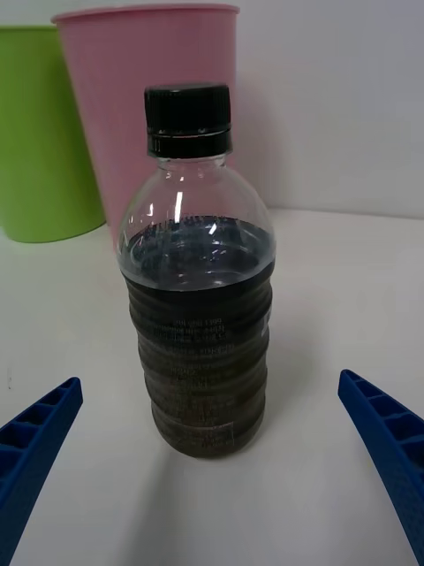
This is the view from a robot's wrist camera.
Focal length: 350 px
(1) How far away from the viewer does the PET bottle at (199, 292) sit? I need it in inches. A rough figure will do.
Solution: About 5 in.
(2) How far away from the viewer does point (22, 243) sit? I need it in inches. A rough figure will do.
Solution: About 17 in.
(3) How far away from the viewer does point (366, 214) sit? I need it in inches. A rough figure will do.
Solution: About 18 in.
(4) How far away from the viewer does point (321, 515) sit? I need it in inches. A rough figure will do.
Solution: About 7 in.
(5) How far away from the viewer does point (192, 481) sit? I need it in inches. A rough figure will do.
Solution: About 7 in.
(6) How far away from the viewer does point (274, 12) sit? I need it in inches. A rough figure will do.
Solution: About 15 in.
